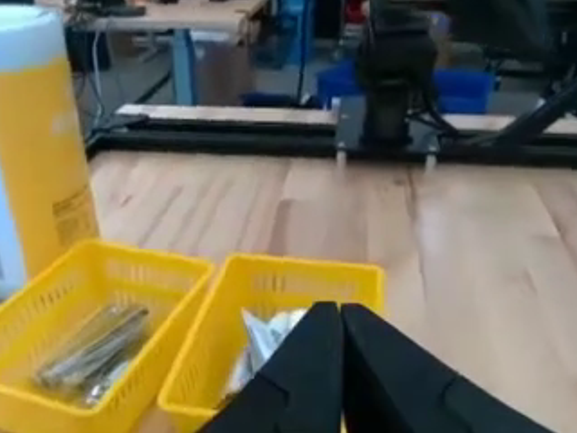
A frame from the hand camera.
the surface at (x=323, y=414) distance to camera	7 centimetres
line length the surface at (x=527, y=320) to the surface at (x=408, y=280)	10 centimetres
depth offset the surface at (x=222, y=56) relative to the surface at (x=408, y=280)	206 centimetres
distance from camera to the surface at (x=451, y=289)	48 centimetres
farther one between the surface at (x=449, y=116) and the surface at (x=527, y=320)	the surface at (x=449, y=116)
the surface at (x=460, y=345) depth (from camera)	42 centimetres
range the surface at (x=449, y=116) to the surface at (x=451, y=289)	44 centimetres
